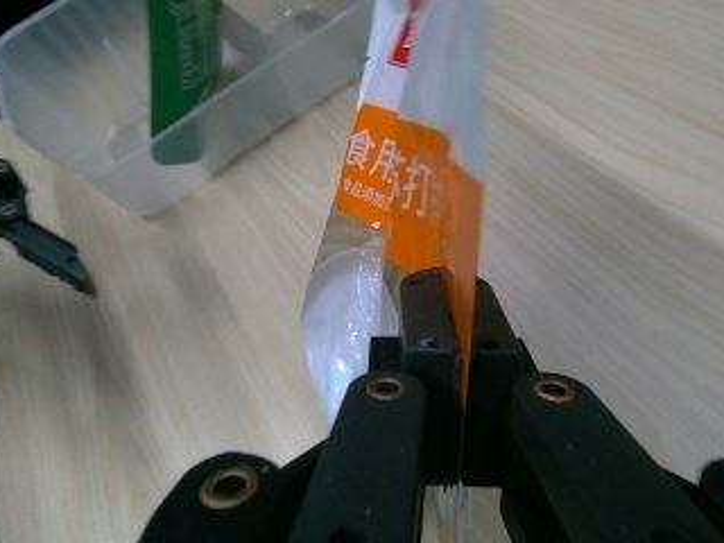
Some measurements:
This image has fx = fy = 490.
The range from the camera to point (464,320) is 80 millimetres.
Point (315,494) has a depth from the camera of 53 millimetres.
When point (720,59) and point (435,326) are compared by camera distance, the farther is point (720,59).
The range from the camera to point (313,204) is 303 millimetres.
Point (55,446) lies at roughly 270 millimetres from the camera.
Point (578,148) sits 261 millimetres from the camera.
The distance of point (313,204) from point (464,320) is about 234 millimetres.
